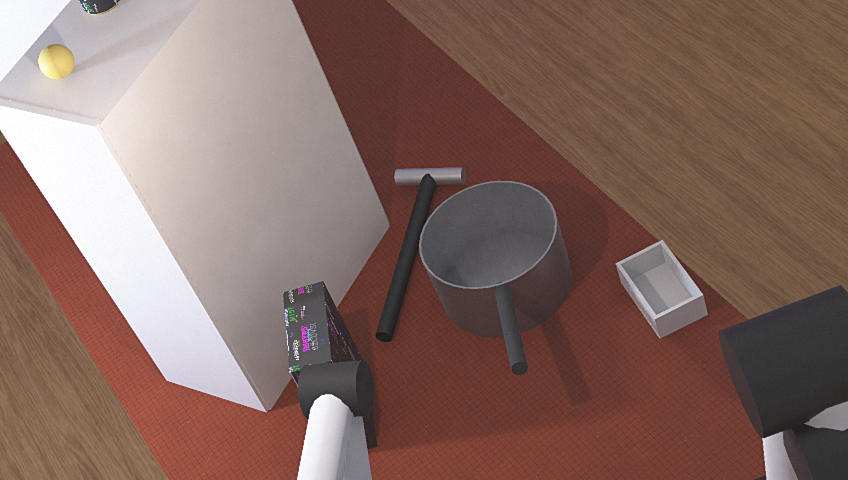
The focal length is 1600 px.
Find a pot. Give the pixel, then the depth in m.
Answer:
[492, 253], 2.374 m

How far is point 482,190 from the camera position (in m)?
2.324

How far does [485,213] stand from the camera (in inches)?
92.82

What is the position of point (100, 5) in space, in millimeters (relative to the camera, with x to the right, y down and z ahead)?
(-406, -295, 2008)

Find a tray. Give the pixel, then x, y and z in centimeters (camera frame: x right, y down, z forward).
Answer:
(661, 289), at (33.3, 6.9, 224.3)

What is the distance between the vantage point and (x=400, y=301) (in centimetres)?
234.5

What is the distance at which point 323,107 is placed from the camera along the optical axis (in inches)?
88.94

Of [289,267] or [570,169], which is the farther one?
[570,169]

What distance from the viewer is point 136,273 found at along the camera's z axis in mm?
2143

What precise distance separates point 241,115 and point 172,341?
1.202 feet

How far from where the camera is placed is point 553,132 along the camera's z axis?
3.819m

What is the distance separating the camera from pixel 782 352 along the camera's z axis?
1.415m

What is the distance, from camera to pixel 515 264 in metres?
2.347

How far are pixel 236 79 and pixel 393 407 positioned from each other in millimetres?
513

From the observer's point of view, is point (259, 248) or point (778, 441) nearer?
point (778, 441)

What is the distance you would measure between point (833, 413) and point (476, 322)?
872mm

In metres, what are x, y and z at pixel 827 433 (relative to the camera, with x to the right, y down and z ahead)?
(0.363, 0.174, 1.441)

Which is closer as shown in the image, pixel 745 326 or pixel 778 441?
pixel 745 326

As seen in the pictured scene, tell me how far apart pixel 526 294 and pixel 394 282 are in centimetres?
23.8
